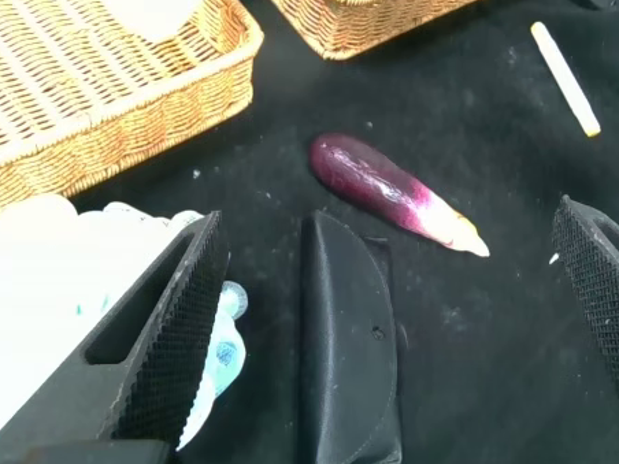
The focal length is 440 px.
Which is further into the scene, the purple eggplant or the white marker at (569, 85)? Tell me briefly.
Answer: My answer is the white marker.
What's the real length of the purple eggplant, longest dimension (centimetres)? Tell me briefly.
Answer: Roughly 15.2 centimetres at its longest.
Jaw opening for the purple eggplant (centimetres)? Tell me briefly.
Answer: Somewhere near 3.9 centimetres.
